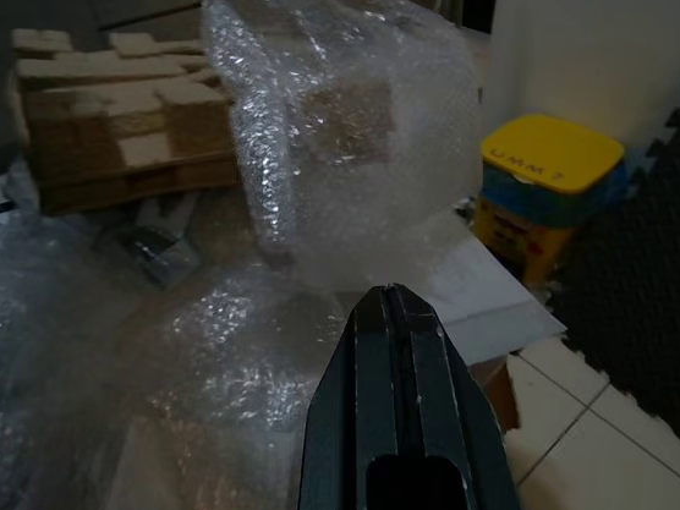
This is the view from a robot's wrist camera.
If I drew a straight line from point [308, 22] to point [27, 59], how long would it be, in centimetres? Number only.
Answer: 26.0
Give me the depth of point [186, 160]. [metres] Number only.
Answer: 0.394
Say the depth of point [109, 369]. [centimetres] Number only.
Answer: 39.2
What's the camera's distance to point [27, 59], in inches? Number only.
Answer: 17.6
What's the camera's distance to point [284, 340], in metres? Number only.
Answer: 0.435
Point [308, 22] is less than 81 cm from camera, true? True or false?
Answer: True
